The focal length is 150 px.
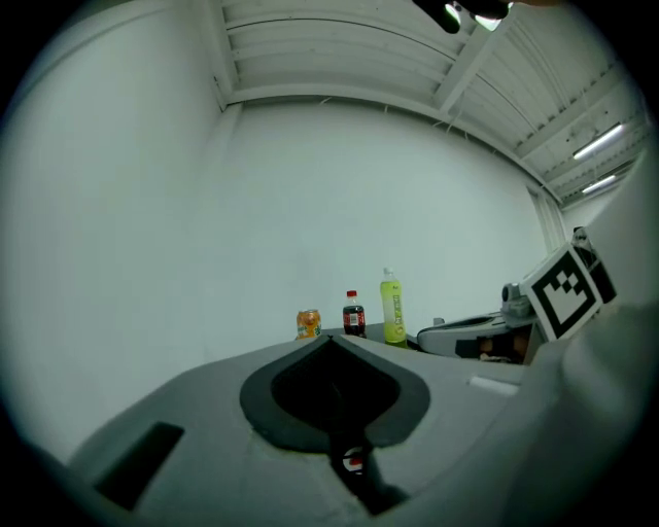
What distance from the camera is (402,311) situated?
410mm

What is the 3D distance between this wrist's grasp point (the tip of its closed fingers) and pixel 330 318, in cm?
62.7

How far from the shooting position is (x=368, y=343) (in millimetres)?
98

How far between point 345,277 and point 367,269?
0.389 ft

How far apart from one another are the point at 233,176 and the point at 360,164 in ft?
2.597

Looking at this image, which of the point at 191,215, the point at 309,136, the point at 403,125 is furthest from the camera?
the point at 403,125

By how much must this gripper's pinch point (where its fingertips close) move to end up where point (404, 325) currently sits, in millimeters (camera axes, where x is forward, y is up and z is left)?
(293, -134, -206)

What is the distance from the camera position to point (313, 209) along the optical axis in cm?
79.2

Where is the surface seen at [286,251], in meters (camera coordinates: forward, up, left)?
(0.735, 0.044, 0.207)

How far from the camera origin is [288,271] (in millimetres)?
719

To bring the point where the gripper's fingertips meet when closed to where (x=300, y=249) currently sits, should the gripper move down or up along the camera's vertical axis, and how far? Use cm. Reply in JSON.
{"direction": "up", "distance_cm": 10.7}

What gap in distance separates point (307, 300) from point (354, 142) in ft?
3.504

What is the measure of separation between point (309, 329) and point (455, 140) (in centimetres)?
217.5

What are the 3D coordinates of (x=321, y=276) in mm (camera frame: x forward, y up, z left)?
(732, -75, 38)

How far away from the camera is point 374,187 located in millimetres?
861

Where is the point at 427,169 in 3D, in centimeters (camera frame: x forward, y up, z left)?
(96.3, 69.3, -74.2)

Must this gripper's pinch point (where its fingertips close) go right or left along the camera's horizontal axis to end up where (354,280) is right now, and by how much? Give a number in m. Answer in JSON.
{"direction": "right", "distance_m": 0.114}

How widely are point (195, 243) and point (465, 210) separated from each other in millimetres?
1815

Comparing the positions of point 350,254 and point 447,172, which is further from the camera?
point 447,172

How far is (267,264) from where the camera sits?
71.3cm

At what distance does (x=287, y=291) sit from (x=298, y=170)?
2.260ft

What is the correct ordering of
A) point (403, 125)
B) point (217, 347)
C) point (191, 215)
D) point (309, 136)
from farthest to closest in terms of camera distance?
point (403, 125), point (309, 136), point (191, 215), point (217, 347)

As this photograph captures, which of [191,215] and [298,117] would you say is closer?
[191,215]

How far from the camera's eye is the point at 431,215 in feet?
2.880

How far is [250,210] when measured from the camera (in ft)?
2.470

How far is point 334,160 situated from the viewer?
0.871 m

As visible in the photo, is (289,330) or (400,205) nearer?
(289,330)
